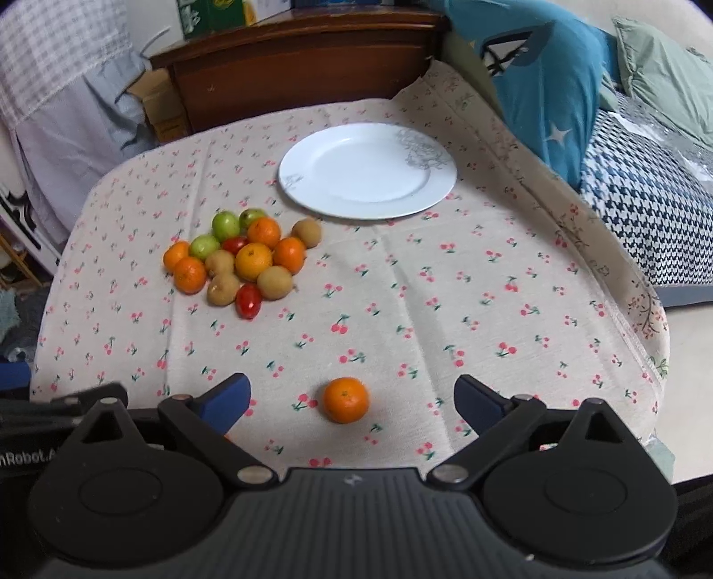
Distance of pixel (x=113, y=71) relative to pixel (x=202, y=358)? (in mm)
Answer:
The estimated distance from pixel (x=113, y=71) to pixel (x=202, y=358) is 722 millimetres.
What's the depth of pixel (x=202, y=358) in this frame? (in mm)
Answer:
Looking through the camera, pixel (x=202, y=358) is about 243 millimetres away.
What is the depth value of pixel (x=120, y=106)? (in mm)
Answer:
Measured from the camera, pixel (x=120, y=106) is 500 millimetres away.
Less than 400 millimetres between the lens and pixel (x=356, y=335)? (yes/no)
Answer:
Yes.
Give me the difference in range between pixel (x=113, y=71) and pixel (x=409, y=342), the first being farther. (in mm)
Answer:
The front-to-back separation from pixel (x=409, y=342) back to pixel (x=113, y=71) is 213 millimetres.
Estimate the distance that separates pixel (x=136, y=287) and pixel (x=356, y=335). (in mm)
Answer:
The distance separating pixel (x=136, y=287) and pixel (x=356, y=335) is roughly 233 millimetres.
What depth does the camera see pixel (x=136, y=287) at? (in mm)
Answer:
The image puts pixel (x=136, y=287) at a depth of 291 millimetres.
